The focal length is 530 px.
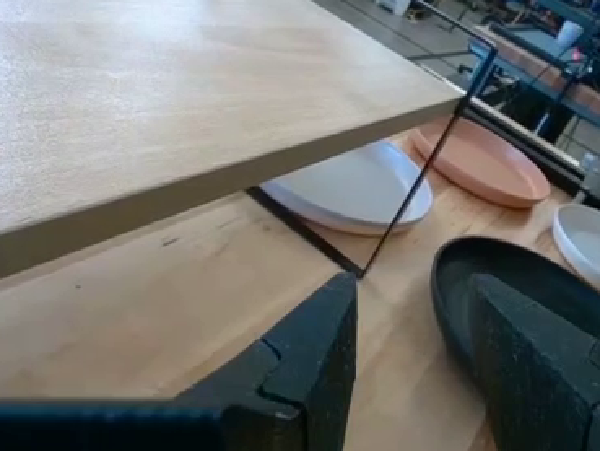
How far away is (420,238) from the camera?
448mm

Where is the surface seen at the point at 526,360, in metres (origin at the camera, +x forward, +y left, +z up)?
(0.075, -0.033, -0.020)

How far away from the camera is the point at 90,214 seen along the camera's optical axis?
11.2 cm

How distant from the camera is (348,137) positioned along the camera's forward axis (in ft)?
0.644

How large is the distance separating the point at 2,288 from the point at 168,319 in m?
0.078

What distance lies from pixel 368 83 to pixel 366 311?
6.41 inches

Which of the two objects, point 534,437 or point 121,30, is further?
point 121,30

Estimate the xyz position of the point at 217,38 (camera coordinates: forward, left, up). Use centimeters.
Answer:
(21.5, 3.3, 7.5)

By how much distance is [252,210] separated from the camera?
39.4 centimetres

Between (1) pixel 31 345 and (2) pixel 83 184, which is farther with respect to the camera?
(1) pixel 31 345

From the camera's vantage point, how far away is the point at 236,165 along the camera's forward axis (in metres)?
0.146

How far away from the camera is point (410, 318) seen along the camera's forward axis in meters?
0.359

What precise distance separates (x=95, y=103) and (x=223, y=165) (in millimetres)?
36

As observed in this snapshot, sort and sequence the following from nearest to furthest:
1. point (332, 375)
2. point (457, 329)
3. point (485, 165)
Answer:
1. point (332, 375)
2. point (457, 329)
3. point (485, 165)

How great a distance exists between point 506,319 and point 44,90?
0.399ft

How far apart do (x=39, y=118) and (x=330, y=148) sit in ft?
0.305

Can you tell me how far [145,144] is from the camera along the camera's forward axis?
0.136 metres

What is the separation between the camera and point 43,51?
0.153 m

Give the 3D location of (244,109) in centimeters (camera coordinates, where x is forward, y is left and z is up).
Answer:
(17.2, 1.7, 3.7)

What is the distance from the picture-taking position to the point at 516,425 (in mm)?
79

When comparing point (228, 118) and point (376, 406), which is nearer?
point (228, 118)

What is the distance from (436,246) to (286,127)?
0.302m

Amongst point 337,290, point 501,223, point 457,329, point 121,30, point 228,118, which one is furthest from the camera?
point 501,223
